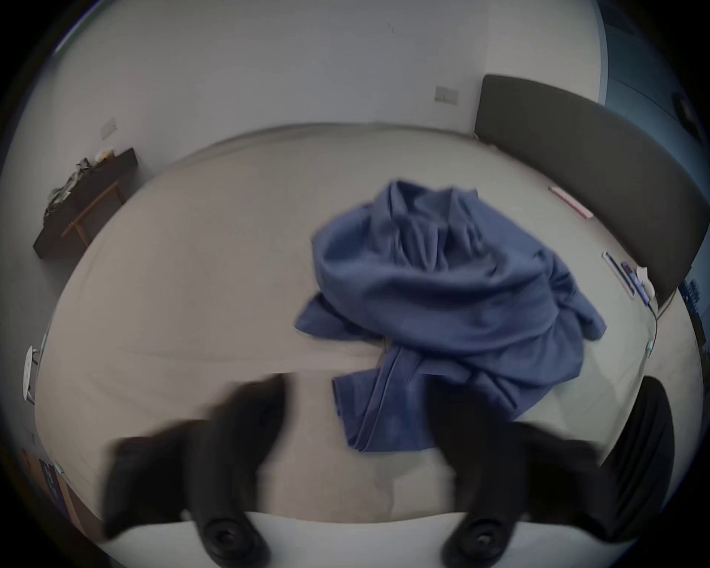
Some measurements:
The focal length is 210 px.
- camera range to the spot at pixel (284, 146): 64.3 centimetres.
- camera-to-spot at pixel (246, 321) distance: 18.9 centimetres.
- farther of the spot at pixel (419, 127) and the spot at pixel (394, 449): The spot at pixel (419, 127).
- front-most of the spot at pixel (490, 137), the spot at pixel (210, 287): The spot at pixel (210, 287).
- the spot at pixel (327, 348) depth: 17.3 centimetres.
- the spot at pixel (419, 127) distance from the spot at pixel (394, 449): 141.6 centimetres.
